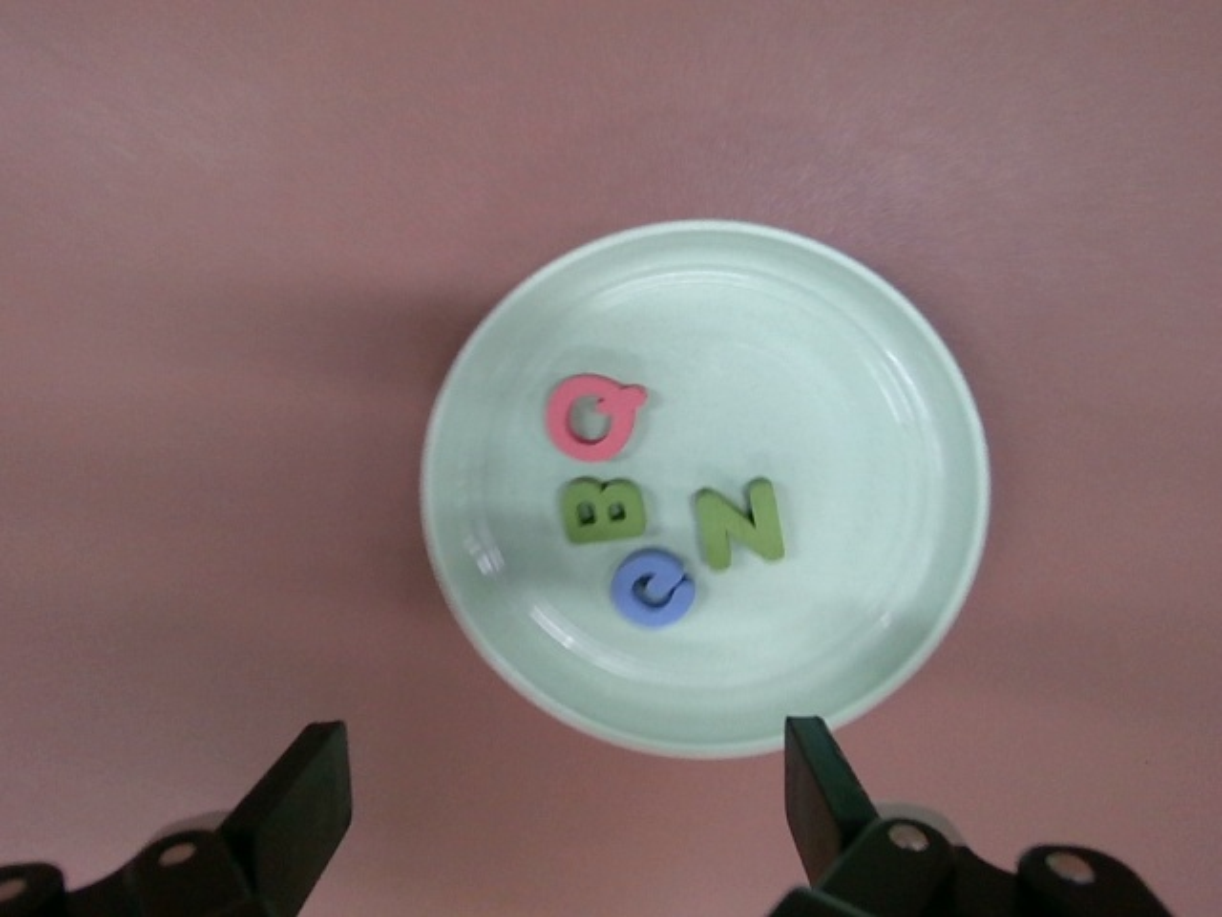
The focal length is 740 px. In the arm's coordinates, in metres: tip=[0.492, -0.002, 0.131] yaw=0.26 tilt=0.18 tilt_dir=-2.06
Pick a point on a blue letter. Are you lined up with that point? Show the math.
Blue letter: pixel (652, 587)
Going straight down, the gripper lands at: (621, 543)
Gap right in the picture ≈ 0.011 m
Gap up in the picture ≈ -0.020 m
Picture right, in the arm's axes = (cos(yaw), sin(yaw)) = (cos(0.26), sin(0.26)) = (0.966, 0.257)
Picture up, in the arm's axes = (-sin(yaw), cos(yaw)) = (-0.257, 0.966)
Move = gap right × picture right + gap up × picture up = 0.011 × (0.966, 0.257) + (-0.020) × (-0.257, 0.966) = (0.016, -0.016) m
Goal = tip + move = (0.492, -0.002) + (0.016, -0.016) = (0.508, -0.018) m
Distance to move = √(0.016² + (-0.016)²) = 0.023 m
Lined up (within 0.02 m)? 0.023 ≥ 0.02, so no
